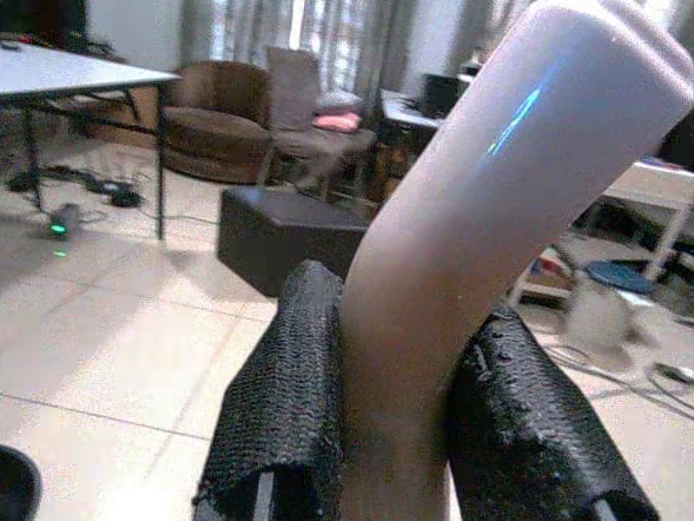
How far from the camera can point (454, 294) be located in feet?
0.217

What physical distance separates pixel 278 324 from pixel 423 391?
24 millimetres

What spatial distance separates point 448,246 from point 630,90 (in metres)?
0.031

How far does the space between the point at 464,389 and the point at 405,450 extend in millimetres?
15

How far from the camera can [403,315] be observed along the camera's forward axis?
6.8 cm

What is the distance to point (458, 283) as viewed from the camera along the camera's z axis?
66mm

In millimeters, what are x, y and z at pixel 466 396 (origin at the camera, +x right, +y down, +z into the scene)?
(17, 19, 69)

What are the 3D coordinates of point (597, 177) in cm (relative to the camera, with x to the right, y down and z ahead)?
(3.4, -1.1, 6.6)

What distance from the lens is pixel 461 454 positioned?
0.230 ft

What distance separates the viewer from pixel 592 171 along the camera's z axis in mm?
64

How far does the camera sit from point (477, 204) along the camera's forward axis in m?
0.064

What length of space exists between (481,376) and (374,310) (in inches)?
0.69

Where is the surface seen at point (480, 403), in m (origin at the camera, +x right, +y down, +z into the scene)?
(0.018, 0.019, 0.065)

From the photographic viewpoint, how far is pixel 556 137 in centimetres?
6.2

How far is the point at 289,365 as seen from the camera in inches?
2.48

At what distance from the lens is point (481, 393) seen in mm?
65

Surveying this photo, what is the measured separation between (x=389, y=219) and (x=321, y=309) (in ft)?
0.062
